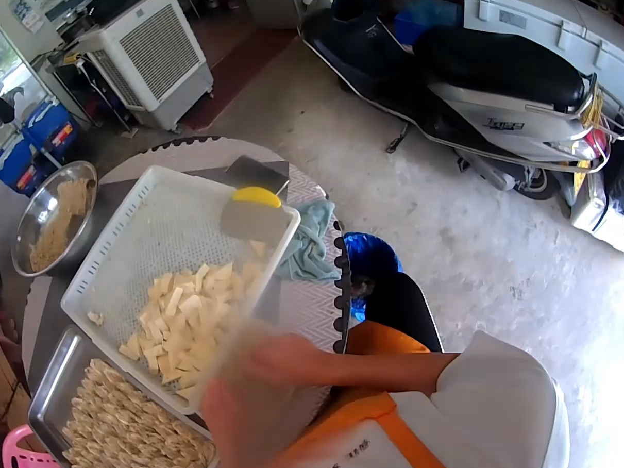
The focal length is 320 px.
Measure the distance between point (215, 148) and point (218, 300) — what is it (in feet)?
1.460

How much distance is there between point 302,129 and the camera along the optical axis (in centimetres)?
186.4

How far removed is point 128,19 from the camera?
1227mm

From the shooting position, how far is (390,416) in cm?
26.3

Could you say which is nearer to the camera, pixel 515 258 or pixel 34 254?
pixel 34 254

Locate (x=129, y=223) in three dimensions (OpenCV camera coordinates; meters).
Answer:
(-0.475, -0.025, 0.732)

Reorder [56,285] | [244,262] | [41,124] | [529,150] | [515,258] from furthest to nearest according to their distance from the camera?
[41,124] → [515,258] → [529,150] → [56,285] → [244,262]

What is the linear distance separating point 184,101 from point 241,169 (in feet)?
4.722

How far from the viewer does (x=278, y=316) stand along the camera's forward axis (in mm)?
590

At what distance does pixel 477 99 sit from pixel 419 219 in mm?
623

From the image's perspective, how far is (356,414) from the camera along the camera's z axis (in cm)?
29.2

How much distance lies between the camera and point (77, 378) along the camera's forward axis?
560mm

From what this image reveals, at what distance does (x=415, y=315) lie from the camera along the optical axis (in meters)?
0.695

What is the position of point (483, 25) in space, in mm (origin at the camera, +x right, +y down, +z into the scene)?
(851, -940, 1082)

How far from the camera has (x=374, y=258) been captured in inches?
44.18

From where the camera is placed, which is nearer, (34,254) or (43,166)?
(34,254)

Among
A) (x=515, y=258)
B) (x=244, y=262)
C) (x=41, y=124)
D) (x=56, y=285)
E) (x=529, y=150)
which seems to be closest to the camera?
(x=244, y=262)

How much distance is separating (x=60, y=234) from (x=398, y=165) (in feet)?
5.030

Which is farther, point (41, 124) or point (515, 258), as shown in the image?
point (41, 124)

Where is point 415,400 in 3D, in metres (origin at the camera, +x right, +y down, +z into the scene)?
(0.110, 0.165, 0.276)

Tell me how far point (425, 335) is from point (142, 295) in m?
0.641

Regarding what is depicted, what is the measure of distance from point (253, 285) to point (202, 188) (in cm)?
29.4

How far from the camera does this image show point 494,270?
4.038 ft
